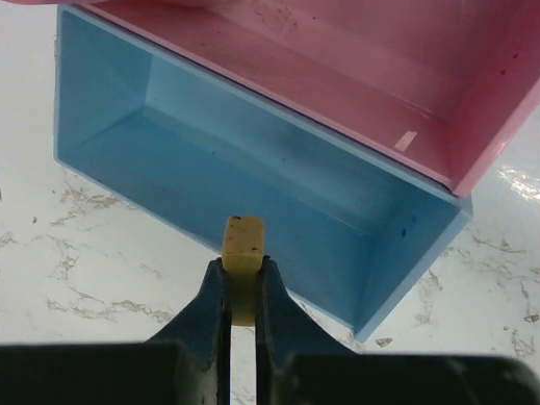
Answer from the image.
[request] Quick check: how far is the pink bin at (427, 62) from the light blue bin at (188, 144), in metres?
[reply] 0.133m
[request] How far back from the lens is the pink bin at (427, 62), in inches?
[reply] 7.1in
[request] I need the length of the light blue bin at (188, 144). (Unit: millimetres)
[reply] 163mm
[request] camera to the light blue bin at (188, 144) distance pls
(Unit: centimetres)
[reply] 24.1cm
